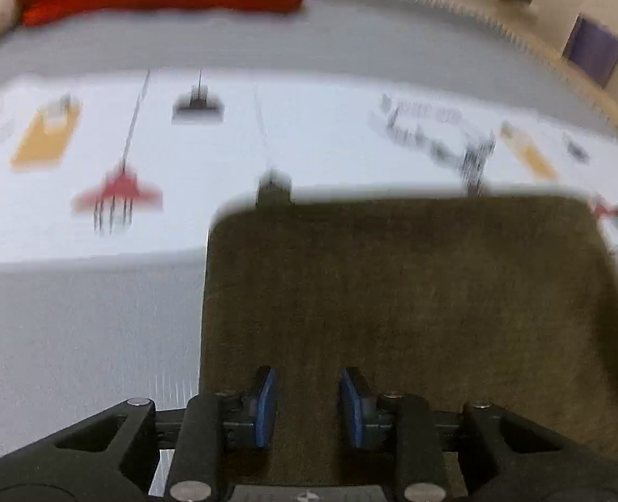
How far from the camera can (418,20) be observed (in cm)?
93.2

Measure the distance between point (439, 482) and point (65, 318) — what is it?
25.0 cm

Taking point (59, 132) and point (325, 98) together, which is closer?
point (59, 132)

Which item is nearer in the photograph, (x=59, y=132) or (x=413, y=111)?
(x=59, y=132)

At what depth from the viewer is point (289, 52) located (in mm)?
586

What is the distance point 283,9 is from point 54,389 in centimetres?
78.6

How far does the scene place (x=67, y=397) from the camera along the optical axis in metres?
0.193

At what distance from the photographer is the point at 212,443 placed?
0.076 m

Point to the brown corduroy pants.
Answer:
(419,319)

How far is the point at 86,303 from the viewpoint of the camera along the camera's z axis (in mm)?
238

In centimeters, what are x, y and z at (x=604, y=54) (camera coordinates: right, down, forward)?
(106.6, -75.0, 102.1)

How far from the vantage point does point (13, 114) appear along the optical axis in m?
0.373

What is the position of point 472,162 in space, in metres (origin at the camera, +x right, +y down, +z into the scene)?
(0.200, -0.112, 0.455)

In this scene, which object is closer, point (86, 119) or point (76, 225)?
point (76, 225)

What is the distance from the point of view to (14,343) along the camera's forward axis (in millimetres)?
206

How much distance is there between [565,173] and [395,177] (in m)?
0.321

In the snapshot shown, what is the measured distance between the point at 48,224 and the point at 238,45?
1.449 ft

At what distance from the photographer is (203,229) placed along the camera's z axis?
303 mm

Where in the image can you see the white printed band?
(55, 201)
